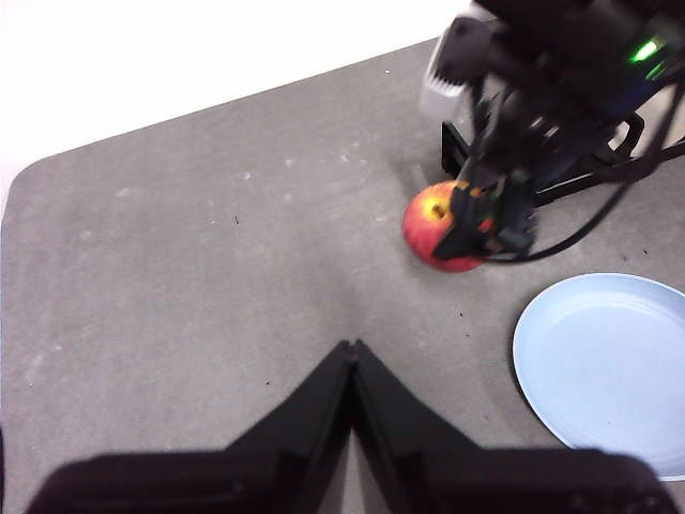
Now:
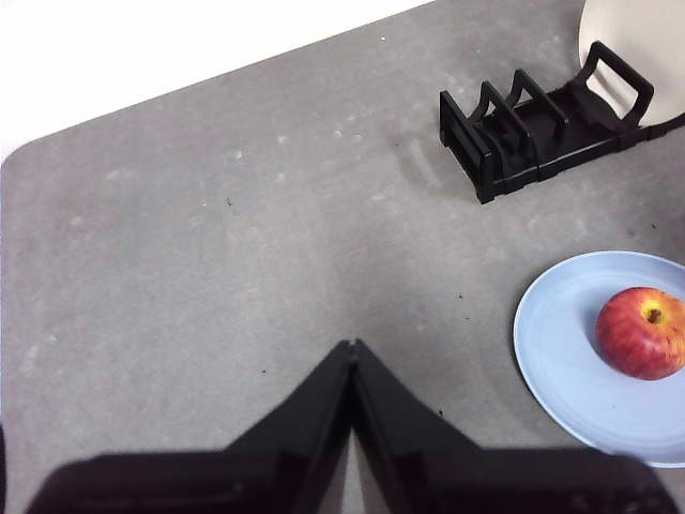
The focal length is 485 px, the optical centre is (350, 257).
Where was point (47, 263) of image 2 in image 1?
[56, 275]
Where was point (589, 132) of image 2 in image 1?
[583, 162]
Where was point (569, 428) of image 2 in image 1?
[568, 443]
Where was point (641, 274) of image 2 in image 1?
[633, 296]
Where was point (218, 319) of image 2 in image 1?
[224, 332]
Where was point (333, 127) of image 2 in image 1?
[339, 153]
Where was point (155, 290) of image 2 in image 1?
[162, 303]
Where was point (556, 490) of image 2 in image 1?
on the gripper
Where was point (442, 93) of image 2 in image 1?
[444, 122]
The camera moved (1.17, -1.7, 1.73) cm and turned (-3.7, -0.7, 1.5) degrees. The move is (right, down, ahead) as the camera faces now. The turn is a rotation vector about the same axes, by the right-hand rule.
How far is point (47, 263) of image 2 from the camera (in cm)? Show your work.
Match in image 1: (56, 275)
Lens distortion: small
Without the rotation = (56, 275) rotated by (3.7, 0.7, -1.5) degrees = (64, 251)
Shift in x = 64 - 47 = 17 px
Pixels from centre = 64 - 350 = -286 px
Depth = (focal length * move right - pixels from centre * move ahead) / shift = (485 * 1.17 - (-286) * 1.73) / 17 = (567.45 - (-494.78)) / 17 = 1062.23 / 17 = 62.5 cm
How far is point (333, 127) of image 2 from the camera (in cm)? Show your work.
Match in image 1: (339, 153)
Lens distortion: small
Without the rotation = (339, 153) rotated by (3.7, 0.7, -1.5) degrees = (342, 120)
Shift in x = 342 - 333 = 9 px, too small to triangulate
Depth by eye ≈ 68.3 cm
